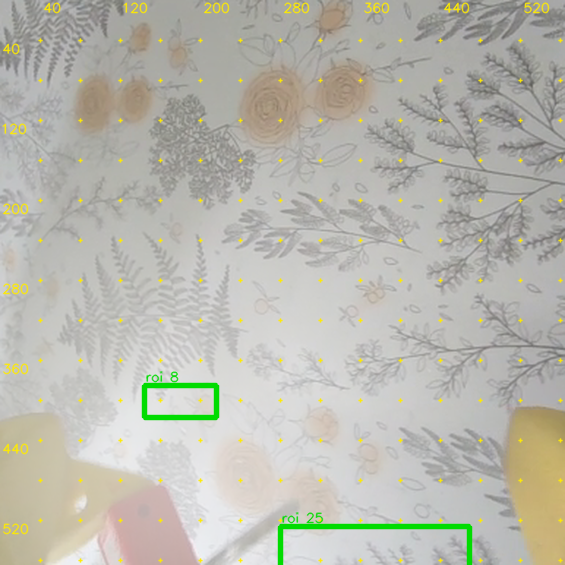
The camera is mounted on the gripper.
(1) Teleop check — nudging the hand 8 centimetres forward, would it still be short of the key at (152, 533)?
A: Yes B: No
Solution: B
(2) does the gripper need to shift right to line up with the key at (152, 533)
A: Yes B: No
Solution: B
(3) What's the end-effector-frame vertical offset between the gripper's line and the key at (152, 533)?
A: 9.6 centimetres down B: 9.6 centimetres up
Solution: A
